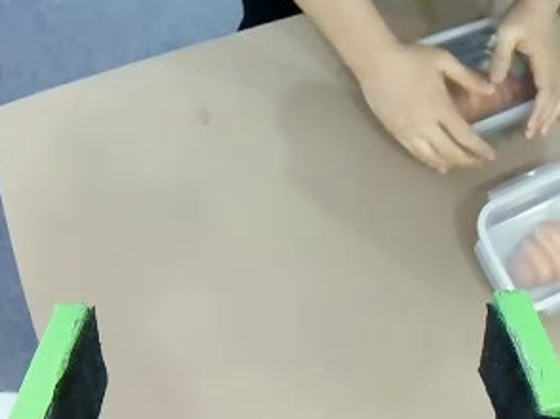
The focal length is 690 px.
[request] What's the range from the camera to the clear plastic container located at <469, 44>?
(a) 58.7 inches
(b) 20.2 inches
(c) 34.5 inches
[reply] c
